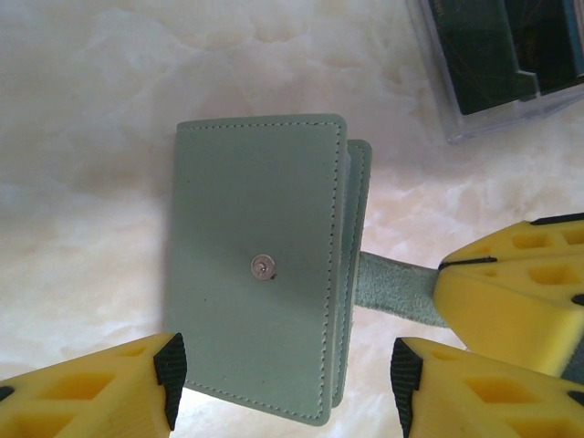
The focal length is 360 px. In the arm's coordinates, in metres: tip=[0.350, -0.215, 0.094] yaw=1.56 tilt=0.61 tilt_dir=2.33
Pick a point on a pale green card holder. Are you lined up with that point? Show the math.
Pale green card holder: at (260, 265)
Spot straight below the gripper: (240, 313)
Error right in the picture: about 0.006 m
Error up in the picture: about 0.018 m
Picture right, in the arm's axes = (cos(yaw), sin(yaw)) = (cos(1.56), sin(1.56)) = (0.011, 1.000)
Picture up, in the arm's axes = (-sin(yaw), cos(yaw)) = (-1.000, 0.011)
Move = error right * picture right + error up * picture up = 0.006 * (0.011, 1.000) + 0.018 * (-1.000, 0.011) = (-0.018, 0.006) m
Target = tip + move = (0.350, -0.215) + (-0.018, 0.006) = (0.332, -0.209) m
Distance to move = sqrt((-0.018)^2 + 0.006^2) = 0.019 m
Lined up (within 0.02 m)? 0.019 < 0.02, so yes
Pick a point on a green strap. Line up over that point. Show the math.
Green strap: at (392, 287)
Spot straight below the gripper: (240, 313)
Error right in the picture: about 0.046 m
Error up in the picture: about 0.010 m
Picture right, in the arm's axes = (cos(yaw), sin(yaw)) = (cos(1.56), sin(1.56)) = (0.011, 1.000)
Picture up, in the arm's axes = (-sin(yaw), cos(yaw)) = (-1.000, 0.011)
Move = error right * picture right + error up * picture up = 0.046 * (0.011, 1.000) + 0.010 * (-1.000, 0.011) = (-0.009, 0.046) m
Target = tip + move = (0.350, -0.215) + (-0.009, 0.046) = (0.341, -0.169) m
Distance to move = sqrt((-0.009)^2 + 0.046^2) = 0.047 m
Already lined up (within 0.02 m)? 0.047 >= 0.02, so no
